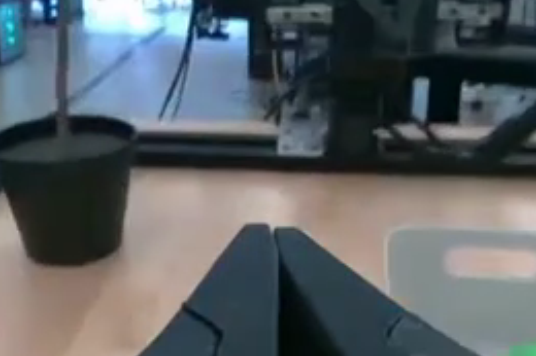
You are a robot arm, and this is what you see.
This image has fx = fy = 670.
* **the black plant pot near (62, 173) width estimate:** 9.3 cm
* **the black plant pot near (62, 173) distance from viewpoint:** 49.2 cm
